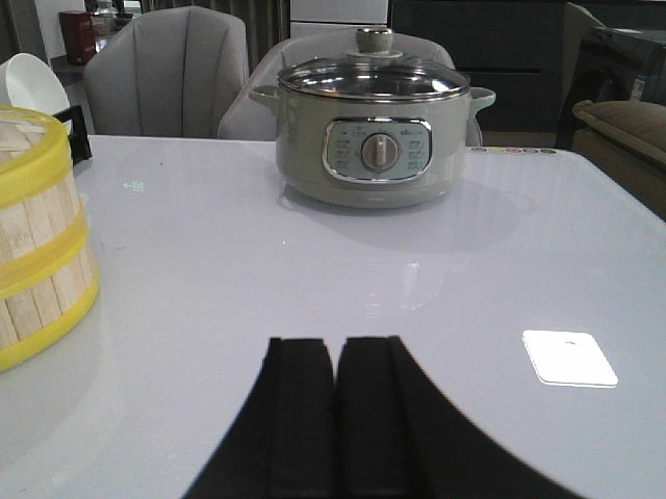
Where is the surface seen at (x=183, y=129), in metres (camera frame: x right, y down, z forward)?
(-0.452, -0.335, 1.593)

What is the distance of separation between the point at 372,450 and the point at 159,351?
1.133 ft

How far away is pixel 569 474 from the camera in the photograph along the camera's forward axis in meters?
0.304

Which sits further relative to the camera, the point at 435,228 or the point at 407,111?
the point at 435,228

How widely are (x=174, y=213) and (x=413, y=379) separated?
570 mm

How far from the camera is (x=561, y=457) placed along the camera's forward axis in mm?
315

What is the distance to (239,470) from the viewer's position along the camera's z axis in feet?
0.237

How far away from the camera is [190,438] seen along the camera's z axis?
0.323 metres

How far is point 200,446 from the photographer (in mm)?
317

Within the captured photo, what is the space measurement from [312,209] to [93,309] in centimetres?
28.5

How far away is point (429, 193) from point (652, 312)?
258mm

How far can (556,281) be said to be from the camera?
498mm

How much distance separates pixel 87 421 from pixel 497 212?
50.1 cm

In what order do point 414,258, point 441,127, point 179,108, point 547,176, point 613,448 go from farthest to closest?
point 179,108 > point 547,176 > point 441,127 > point 414,258 > point 613,448

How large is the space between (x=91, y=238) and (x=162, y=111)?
3.674 ft

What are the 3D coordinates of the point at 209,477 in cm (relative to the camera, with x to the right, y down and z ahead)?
(-1.6, 3.3, 7.0)

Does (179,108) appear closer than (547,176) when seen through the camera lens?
No

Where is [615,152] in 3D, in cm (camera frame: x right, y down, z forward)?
(82.2, -24.5, 148.6)

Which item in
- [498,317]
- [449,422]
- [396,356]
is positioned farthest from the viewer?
[498,317]

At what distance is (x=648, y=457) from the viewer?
0.315 m

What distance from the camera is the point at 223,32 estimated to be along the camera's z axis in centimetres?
148.6

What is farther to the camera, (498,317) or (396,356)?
(498,317)

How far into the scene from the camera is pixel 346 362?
10.6 centimetres
